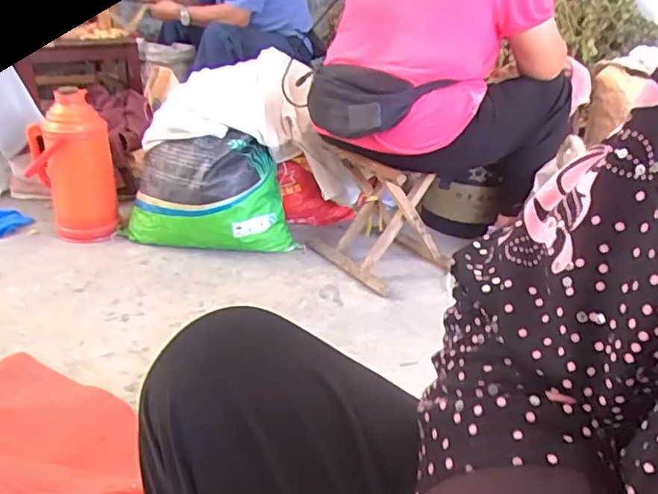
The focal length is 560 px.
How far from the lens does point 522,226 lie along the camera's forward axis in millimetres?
252

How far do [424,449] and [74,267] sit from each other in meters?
1.223

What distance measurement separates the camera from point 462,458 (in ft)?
0.687

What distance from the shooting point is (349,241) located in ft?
4.542

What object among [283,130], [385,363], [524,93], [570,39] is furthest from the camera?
[570,39]

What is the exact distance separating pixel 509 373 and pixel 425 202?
124.8 cm

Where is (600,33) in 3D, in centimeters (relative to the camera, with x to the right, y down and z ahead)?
(93.7, -73.7, 193.1)

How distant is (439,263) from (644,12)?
51.50 inches

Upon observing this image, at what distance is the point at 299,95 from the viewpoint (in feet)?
4.435

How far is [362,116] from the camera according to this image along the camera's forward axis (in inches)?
43.56

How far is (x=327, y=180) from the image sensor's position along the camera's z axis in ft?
4.785

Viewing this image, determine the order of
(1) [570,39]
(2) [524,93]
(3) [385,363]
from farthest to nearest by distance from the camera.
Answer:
1. (1) [570,39]
2. (2) [524,93]
3. (3) [385,363]

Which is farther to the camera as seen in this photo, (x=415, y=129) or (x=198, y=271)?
(x=198, y=271)

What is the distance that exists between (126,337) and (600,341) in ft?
3.299

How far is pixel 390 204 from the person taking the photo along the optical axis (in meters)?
1.657

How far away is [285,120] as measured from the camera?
1.353 metres

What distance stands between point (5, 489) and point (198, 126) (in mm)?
917

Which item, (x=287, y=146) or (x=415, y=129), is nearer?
(x=415, y=129)

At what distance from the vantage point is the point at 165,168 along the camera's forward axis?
1329 mm

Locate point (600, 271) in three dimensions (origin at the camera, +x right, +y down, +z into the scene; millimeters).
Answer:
(101, 9, 208)

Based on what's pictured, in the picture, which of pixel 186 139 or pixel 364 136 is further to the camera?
pixel 186 139

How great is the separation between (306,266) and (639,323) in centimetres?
120.0

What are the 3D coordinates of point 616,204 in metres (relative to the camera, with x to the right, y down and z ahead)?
(0.105, -0.016, 0.205)
